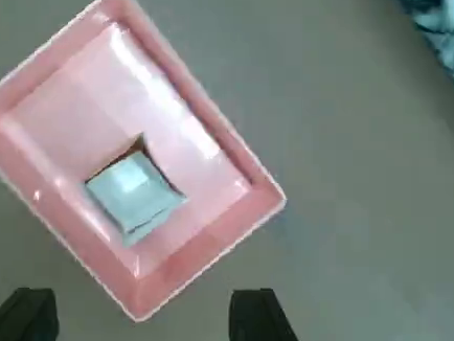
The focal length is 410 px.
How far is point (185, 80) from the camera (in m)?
0.478
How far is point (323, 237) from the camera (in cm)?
60.2
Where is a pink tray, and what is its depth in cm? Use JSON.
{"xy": [69, 108], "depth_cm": 54.8}
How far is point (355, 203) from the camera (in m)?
0.599
